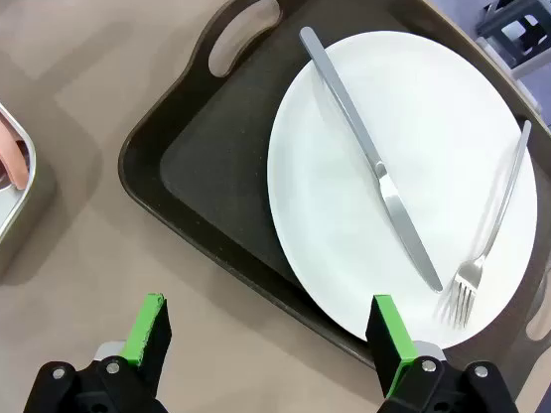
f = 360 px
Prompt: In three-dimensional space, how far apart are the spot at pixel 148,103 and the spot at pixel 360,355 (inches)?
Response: 9.2 inches.

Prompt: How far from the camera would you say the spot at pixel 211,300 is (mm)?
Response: 239 millimeters.

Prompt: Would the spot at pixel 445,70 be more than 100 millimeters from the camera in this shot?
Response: Yes.

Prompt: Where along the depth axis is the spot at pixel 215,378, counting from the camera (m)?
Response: 0.233 meters.

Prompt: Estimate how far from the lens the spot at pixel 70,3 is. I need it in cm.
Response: 24.1 centimeters.

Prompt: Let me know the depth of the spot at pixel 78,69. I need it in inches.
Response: 9.4 inches.

